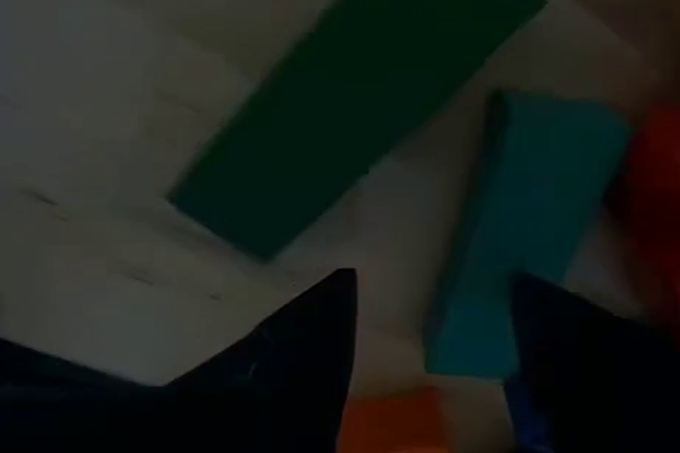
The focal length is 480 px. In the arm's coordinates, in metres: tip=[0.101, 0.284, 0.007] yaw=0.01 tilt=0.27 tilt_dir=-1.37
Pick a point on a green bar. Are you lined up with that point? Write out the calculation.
Green bar: pixel (362, 92)
Spot straight below the gripper: (434, 257)
Offset right in the image: about -0.016 m
Offset up in the image: about 0.044 m
Image right, in the arm's axes = (cos(yaw), sin(yaw)) = (cos(0.01), sin(0.01)) = (1.000, 0.010)
Image up, in the arm's axes = (-sin(yaw), cos(yaw)) = (-0.010, 1.000)
Move = offset right * image right + offset up * image up = -0.016 * (1.000, 0.010) + 0.044 * (-0.010, 1.000) = (-0.016, 0.044) m
Goal = tip + move = (0.101, 0.284) + (-0.016, 0.044) = (0.085, 0.328) m
Length of the move = sqrt((-0.016)^2 + 0.044^2) = 0.047 m
Lined up (within 0.02 m)? 0.047 >= 0.02, so no
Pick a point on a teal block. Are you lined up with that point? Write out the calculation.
Teal block: pixel (522, 239)
Spot straight below the gripper: (434, 257)
Offset right in the image: about 0.019 m
Offset up in the image: about 0.011 m
Image right, in the arm's axes = (cos(yaw), sin(yaw)) = (cos(0.01), sin(0.01)) = (1.000, 0.010)
Image up, in the arm's axes = (-sin(yaw), cos(yaw)) = (-0.010, 1.000)
Move = offset right * image right + offset up * image up = 0.019 * (1.000, 0.010) + 0.011 * (-0.010, 1.000) = (0.019, 0.011) m
Goal = tip + move = (0.101, 0.284) + (0.019, 0.011) = (0.120, 0.295) m
Length of the move = sqrt(0.019^2 + 0.011^2) = 0.022 m
Lined up (within 0.02 m)? 0.022 >= 0.02, so no
